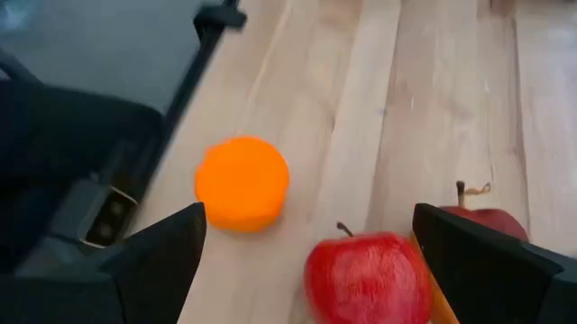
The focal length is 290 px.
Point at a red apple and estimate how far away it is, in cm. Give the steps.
Location: (365, 269)
Edge pixels: (304, 278), (427, 278)
Size in the image = 427 - 304 = 123 px
Real size ≈ 7.4 cm
Distance = focal length × real size / size in the image = 290 × 7.4 / 123 = 17.4 cm
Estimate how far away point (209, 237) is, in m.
0.245
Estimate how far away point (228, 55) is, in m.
0.324
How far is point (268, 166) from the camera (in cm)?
21.2
